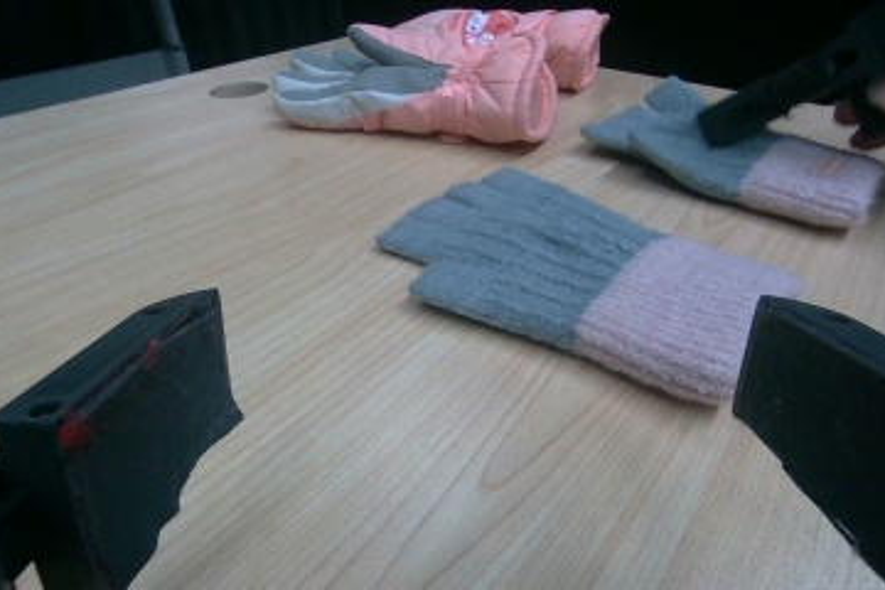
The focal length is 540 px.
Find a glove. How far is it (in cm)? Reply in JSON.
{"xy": [782, 175], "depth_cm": 26.7}
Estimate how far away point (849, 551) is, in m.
0.13
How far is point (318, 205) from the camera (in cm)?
28.3
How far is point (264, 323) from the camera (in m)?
0.20
